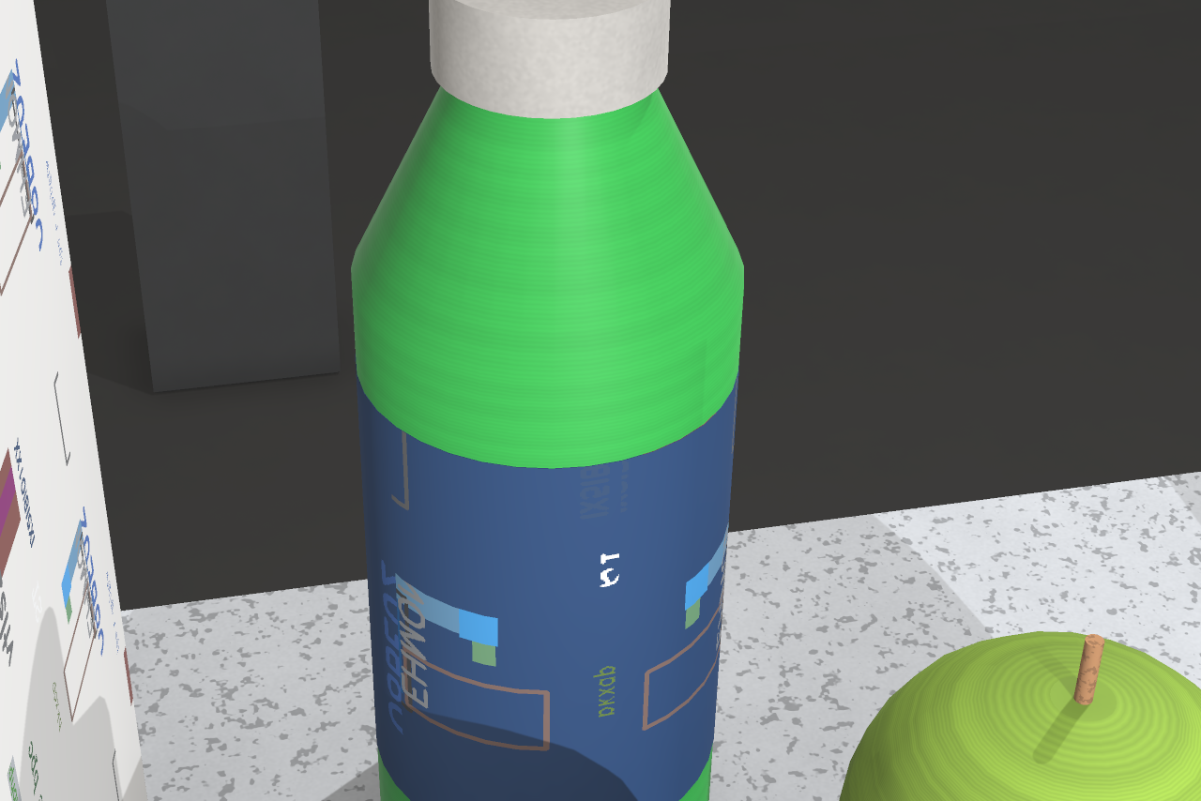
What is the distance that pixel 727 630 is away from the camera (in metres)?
0.382

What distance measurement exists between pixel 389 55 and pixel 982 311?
31.66 inches

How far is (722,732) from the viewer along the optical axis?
1.183 feet

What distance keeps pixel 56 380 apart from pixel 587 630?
0.257ft

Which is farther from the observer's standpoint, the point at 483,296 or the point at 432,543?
the point at 432,543

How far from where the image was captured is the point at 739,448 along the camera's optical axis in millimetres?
1856

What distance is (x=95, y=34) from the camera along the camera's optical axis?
2.502m

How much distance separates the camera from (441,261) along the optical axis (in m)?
0.268

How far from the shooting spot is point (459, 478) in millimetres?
279

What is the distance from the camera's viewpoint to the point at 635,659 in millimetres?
298

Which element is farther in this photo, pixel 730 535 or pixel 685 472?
pixel 730 535

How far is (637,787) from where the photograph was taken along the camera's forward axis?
1.027 ft

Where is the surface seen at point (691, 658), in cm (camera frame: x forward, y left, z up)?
(30.7, -1.3, -3.7)

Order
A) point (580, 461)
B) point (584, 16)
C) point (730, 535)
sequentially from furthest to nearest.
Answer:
point (730, 535), point (580, 461), point (584, 16)

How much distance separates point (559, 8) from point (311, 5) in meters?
1.516

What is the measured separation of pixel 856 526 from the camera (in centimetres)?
40.7

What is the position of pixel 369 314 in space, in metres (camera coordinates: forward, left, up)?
(0.278, 0.030, 0.011)

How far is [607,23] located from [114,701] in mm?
121

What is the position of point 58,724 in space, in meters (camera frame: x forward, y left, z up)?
(0.267, 0.067, -0.040)

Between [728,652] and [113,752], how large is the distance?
11.9 cm

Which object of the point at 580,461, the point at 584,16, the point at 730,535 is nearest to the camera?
the point at 584,16

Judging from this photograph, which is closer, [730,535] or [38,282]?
[38,282]

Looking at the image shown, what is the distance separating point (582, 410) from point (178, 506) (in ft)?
5.076
